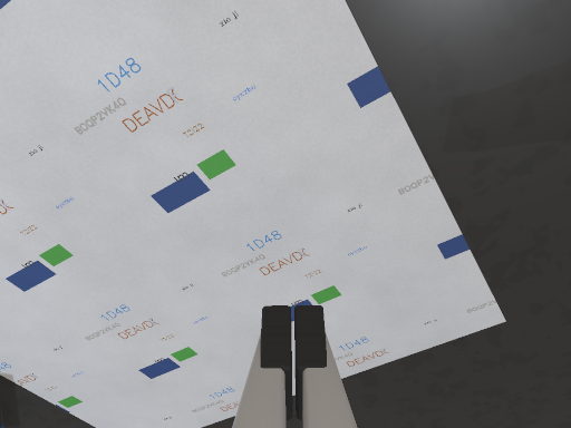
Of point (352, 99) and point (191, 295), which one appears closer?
point (352, 99)

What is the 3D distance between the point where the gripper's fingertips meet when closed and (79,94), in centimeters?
9.1

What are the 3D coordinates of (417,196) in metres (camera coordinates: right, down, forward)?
(0.044, -0.006, 0.155)

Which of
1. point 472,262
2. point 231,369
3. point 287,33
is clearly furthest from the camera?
point 231,369

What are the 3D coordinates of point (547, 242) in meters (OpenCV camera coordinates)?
(0.096, 0.010, 0.170)

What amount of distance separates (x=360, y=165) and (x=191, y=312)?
94mm

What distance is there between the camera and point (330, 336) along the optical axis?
0.660ft

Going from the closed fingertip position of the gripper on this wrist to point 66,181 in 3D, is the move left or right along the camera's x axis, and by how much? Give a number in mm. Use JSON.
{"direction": "left", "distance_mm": 72}

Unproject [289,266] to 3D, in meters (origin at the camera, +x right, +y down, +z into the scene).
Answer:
(0.001, 0.020, 0.174)

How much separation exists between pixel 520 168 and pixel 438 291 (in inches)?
2.34

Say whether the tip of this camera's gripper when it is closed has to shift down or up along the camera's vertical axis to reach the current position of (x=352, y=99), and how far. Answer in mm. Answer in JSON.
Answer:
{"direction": "up", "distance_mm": 56}

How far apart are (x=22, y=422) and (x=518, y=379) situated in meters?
0.25

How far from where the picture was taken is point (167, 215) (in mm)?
158

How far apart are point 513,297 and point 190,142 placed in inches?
5.59

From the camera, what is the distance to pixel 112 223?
0.16 meters

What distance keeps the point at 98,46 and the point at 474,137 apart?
0.11 metres

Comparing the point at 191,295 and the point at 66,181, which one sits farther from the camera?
the point at 191,295

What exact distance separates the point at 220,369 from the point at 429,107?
0.15 m

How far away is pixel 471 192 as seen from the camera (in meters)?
0.15

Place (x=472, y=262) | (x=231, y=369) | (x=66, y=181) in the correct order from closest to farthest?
(x=66, y=181), (x=472, y=262), (x=231, y=369)

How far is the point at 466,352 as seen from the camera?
21.1cm

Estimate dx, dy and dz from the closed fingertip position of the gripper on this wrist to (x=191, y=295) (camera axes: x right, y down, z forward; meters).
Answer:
(-0.039, 0.009, 0.091)

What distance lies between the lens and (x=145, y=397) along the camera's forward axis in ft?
0.75

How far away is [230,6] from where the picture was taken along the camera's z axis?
11.7cm

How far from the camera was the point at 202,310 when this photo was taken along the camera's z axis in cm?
18.9

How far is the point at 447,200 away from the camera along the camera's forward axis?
156mm
